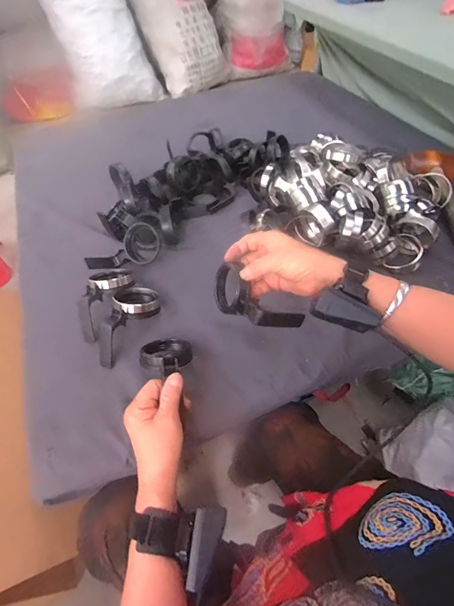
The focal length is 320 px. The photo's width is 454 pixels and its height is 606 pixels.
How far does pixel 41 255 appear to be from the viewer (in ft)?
1.90

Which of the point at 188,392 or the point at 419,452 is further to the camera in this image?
the point at 419,452

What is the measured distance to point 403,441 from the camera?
0.74 metres

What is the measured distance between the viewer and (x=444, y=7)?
792 millimetres

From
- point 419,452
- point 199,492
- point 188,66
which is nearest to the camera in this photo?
point 419,452

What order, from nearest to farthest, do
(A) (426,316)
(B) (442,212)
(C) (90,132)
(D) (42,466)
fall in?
(A) (426,316), (D) (42,466), (B) (442,212), (C) (90,132)

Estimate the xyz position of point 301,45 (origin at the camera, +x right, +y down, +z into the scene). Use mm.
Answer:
(485, -1671, 2074)

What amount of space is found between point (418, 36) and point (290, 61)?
5.775 feet

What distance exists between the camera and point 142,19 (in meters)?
1.79

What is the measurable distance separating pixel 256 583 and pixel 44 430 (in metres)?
0.31

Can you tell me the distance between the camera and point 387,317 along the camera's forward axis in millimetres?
351

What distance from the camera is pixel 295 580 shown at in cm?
28.8

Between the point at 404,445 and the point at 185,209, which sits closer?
the point at 185,209

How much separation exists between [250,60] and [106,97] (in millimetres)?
943

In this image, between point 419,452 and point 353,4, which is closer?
point 419,452

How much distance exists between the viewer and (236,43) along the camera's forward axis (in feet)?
6.60

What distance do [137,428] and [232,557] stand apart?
0.25m

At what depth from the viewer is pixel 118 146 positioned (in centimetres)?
92.8

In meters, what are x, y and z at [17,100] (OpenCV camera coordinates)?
(-1.326, -1.280, 2.019)

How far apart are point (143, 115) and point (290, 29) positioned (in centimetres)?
174.0

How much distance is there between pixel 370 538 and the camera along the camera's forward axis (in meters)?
0.26

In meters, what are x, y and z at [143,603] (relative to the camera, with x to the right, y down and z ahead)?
(-0.073, 0.264, 0.280)

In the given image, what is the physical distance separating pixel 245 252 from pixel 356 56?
838 millimetres
